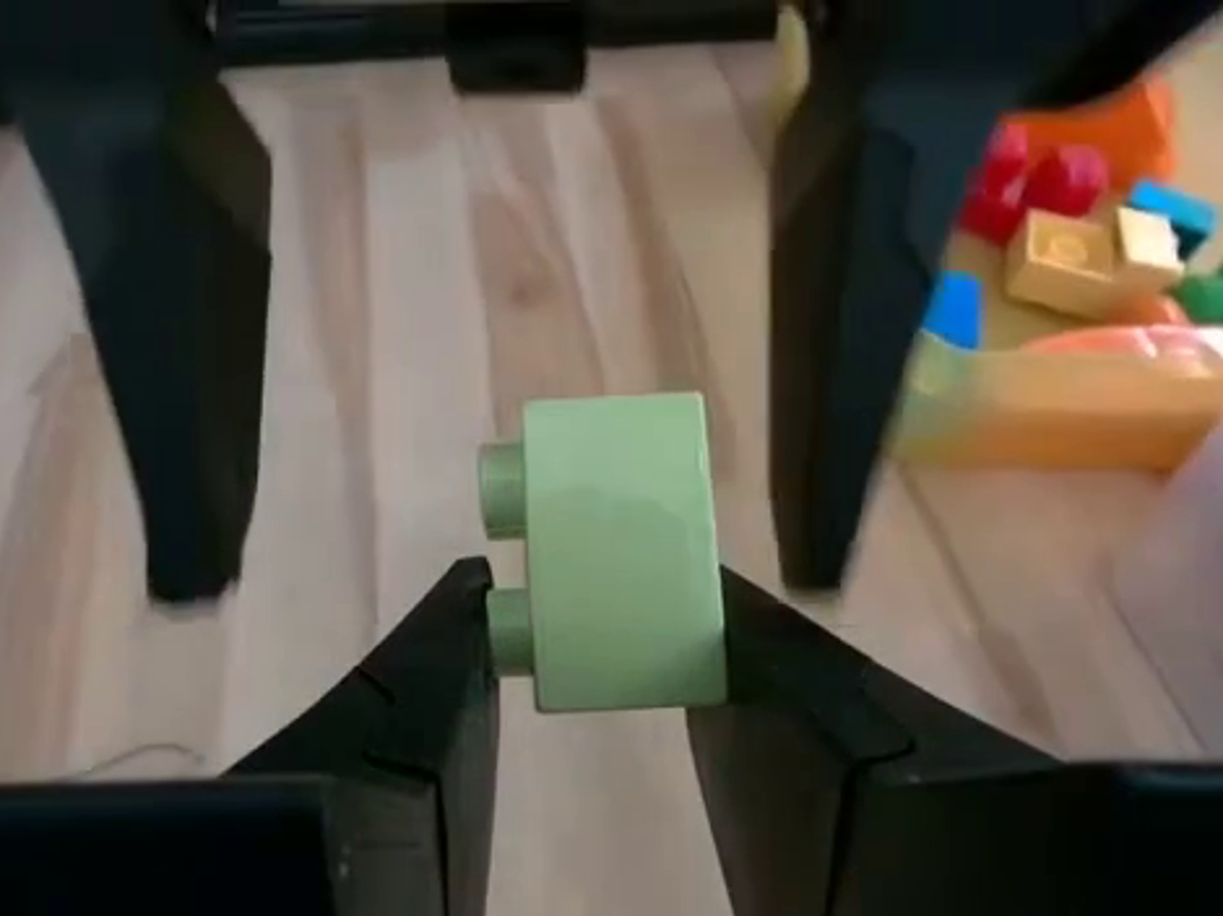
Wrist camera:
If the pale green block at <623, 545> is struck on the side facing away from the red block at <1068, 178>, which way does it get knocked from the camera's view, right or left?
right
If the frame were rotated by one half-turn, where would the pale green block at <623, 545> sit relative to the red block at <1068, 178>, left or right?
right
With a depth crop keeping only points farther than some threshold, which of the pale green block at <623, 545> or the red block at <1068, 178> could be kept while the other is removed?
the red block
